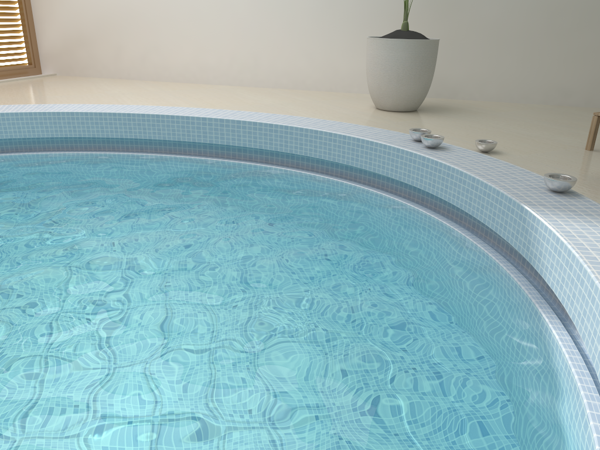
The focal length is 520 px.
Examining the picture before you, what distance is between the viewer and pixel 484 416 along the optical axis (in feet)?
4.96

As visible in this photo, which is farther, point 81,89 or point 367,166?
point 81,89

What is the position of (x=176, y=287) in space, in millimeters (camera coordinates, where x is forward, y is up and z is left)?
(2177, -264, 519)

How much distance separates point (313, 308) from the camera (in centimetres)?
205

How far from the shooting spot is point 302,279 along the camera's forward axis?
7.46 feet

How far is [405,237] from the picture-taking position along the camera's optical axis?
8.97ft

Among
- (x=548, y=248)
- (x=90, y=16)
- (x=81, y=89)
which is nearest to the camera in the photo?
(x=548, y=248)

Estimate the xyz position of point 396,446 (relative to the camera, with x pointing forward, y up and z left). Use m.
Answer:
(1.40, -0.60, -0.26)

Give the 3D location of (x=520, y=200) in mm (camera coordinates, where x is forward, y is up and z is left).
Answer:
(2283, 107, -967)

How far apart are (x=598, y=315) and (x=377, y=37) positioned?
4.05 metres

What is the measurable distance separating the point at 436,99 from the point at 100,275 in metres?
4.40

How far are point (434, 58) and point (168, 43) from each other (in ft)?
11.1

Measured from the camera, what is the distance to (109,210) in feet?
9.89

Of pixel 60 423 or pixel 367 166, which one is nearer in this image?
pixel 60 423

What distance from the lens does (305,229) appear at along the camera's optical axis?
2807mm

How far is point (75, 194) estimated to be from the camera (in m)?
3.25

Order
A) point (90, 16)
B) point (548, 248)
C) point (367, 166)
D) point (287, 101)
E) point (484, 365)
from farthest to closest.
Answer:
point (90, 16) > point (287, 101) > point (367, 166) > point (548, 248) > point (484, 365)

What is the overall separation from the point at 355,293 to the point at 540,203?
90 centimetres

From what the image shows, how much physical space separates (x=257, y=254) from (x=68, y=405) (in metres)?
1.16

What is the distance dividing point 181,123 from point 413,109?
7.13 ft

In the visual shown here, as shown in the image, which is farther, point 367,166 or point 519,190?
point 367,166

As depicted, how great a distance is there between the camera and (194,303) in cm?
206

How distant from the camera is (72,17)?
6597 mm
